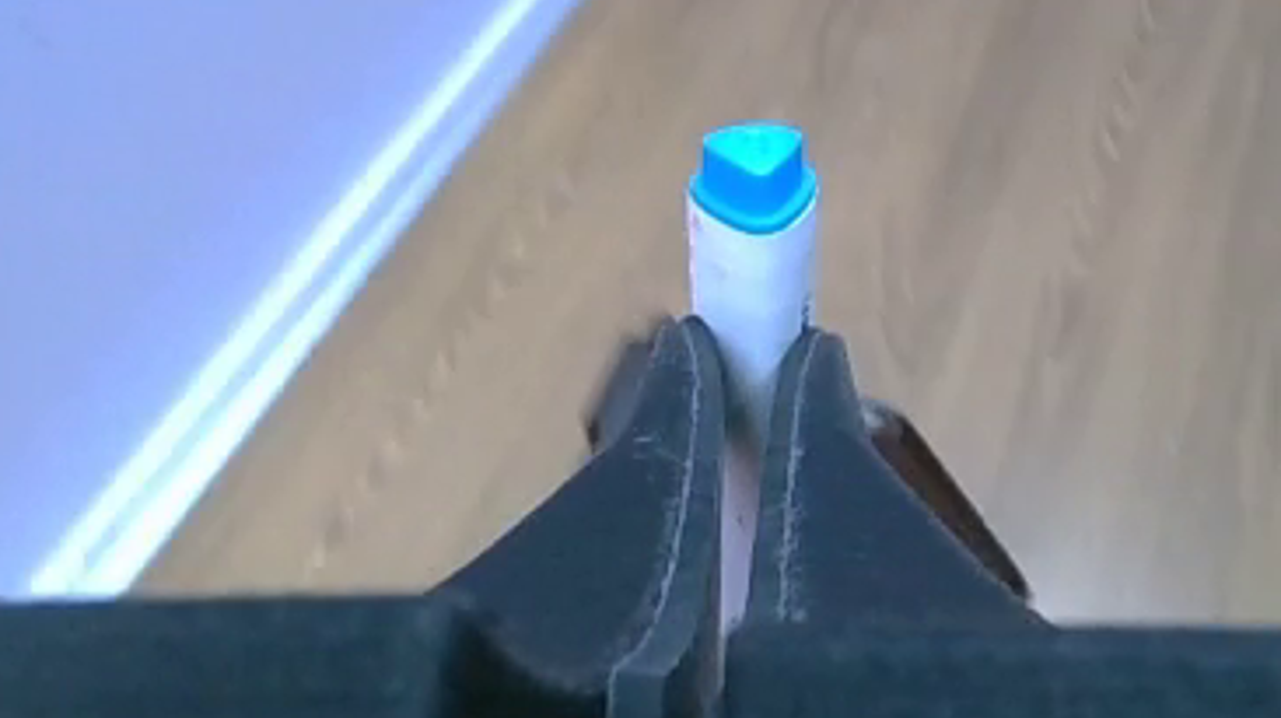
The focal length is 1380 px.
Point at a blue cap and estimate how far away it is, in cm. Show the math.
Position in the image: (757, 183)
Endpoints: (694, 178), (813, 178)
Size in pixels = 813 − 694 = 119 px
True size ≈ 1.2 cm
Distance from the camera = focal length × true size / size in pixels = 1380 × 1.2 / 119 = 13.9 cm
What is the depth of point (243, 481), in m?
0.555
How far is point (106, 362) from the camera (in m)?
0.540
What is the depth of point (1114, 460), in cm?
54.0
